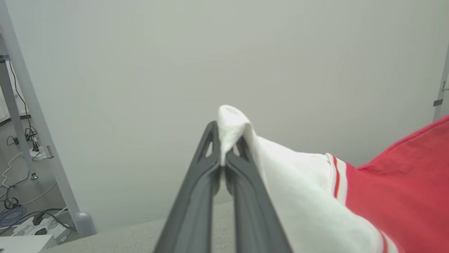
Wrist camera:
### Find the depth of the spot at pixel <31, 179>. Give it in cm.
Somewhere near 129.2cm.

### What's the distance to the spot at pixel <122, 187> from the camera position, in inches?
It's about 24.3in away.

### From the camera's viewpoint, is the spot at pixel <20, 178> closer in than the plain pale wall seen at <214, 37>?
no

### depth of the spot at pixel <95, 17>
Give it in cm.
It's roughly 45.0cm from the lens.

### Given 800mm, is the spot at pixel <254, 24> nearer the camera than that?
yes

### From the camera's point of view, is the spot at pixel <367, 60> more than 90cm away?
no

